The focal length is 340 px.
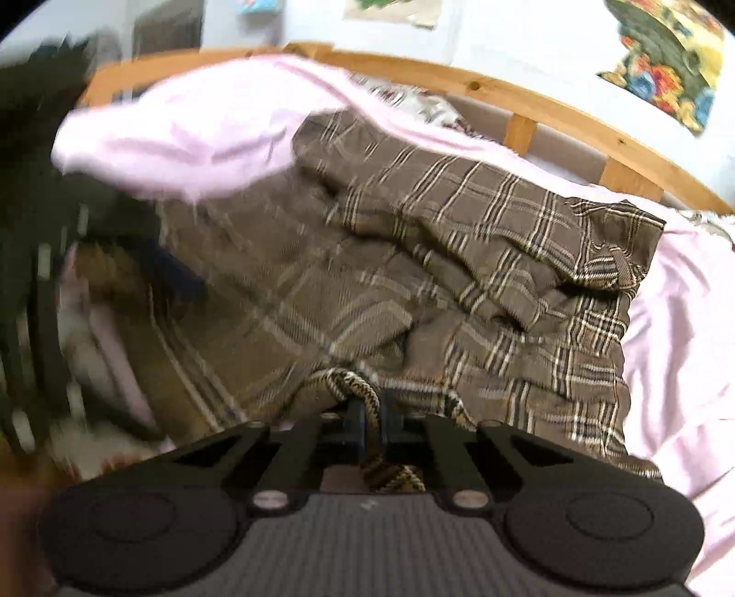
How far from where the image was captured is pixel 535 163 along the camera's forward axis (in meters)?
0.555

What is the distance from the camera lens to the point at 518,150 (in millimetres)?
540

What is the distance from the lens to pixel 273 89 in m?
0.439

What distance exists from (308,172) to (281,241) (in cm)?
14.5

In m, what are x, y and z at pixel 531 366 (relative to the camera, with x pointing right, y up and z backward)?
(0.117, -0.033, -0.231)

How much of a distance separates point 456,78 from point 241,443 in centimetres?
69.8

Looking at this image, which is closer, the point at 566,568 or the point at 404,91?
the point at 566,568

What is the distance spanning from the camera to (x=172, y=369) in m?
0.200

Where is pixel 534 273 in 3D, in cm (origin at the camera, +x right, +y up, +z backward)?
(15.4, 4.6, -29.7)

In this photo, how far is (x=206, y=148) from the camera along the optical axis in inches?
14.97

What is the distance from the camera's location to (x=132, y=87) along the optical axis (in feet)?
1.280

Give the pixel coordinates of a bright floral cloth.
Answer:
(670, 60)

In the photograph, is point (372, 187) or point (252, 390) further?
point (372, 187)

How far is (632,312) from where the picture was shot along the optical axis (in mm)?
287

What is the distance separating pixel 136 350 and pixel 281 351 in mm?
111

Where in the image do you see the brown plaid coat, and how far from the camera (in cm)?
[459,256], 29.5 cm

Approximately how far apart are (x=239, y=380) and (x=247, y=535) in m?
0.168

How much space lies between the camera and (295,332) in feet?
0.727
